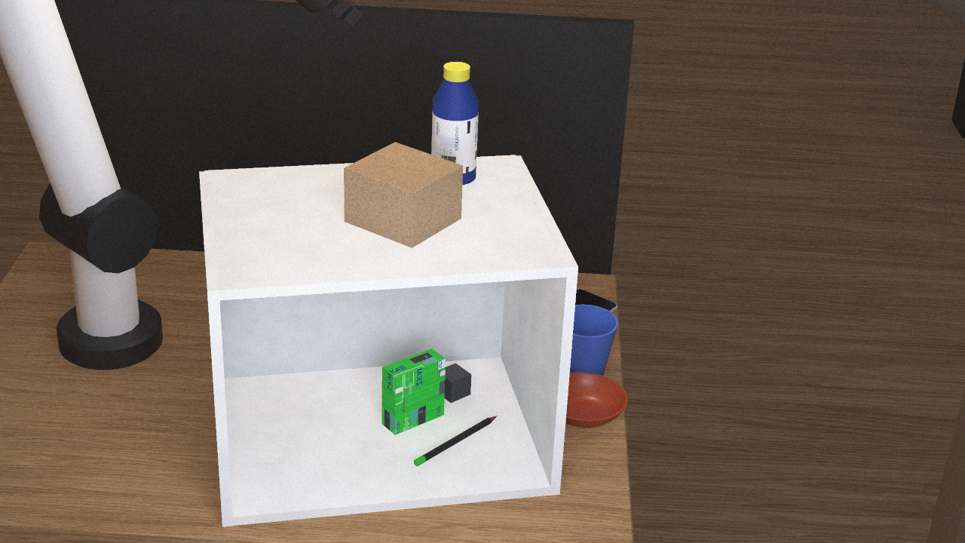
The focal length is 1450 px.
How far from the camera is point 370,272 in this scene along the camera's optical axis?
150.3 centimetres

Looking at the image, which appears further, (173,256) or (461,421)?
(173,256)

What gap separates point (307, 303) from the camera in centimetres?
181.0

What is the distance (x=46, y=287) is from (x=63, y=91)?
450 millimetres

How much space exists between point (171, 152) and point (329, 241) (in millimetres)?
861

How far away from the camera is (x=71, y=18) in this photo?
223.0cm

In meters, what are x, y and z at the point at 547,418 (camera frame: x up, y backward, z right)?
(-0.169, -1.664, 0.075)

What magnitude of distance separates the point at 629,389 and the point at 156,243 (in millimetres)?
1435

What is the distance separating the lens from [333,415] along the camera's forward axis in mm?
1778

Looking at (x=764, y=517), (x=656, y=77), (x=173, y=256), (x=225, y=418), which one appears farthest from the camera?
(x=656, y=77)

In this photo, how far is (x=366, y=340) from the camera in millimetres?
1854

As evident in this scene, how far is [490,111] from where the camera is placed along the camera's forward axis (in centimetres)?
227.3

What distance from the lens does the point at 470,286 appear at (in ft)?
6.05

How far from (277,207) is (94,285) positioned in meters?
0.35

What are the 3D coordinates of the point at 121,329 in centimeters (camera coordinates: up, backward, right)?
(-7.5, -187.5, -46.8)

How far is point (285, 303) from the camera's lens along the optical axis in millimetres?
1804

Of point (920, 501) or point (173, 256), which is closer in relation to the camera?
point (173, 256)
